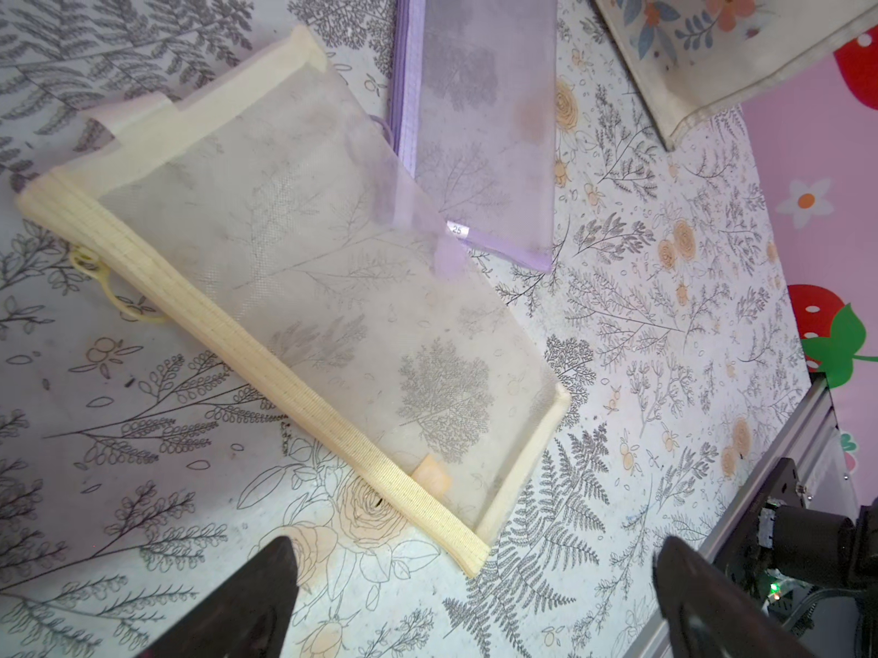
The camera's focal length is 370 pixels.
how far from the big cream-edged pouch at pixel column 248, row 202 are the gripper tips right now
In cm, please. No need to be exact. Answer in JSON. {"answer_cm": 16}
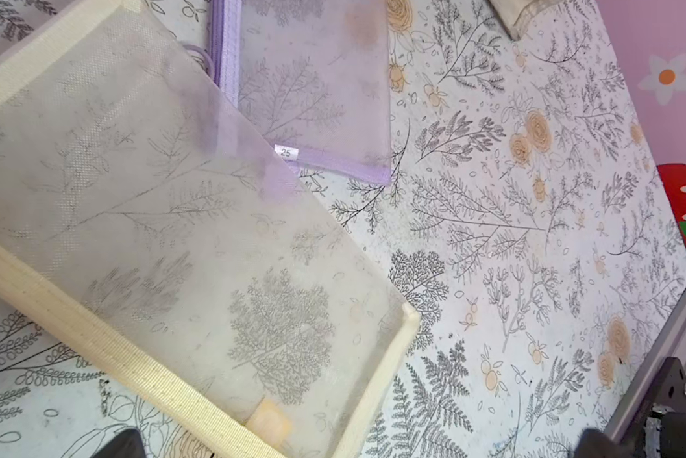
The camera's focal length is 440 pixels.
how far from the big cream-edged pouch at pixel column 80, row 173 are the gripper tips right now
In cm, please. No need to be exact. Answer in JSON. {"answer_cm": 16}
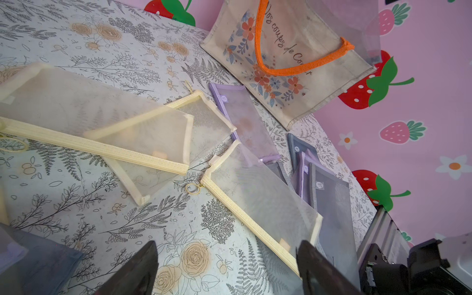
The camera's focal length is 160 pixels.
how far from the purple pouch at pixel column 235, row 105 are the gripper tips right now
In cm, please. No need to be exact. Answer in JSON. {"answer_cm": 35}
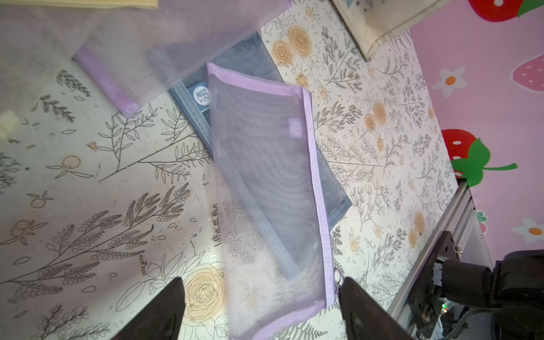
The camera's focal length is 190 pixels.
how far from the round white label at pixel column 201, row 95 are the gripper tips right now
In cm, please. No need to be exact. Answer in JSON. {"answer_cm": 15}
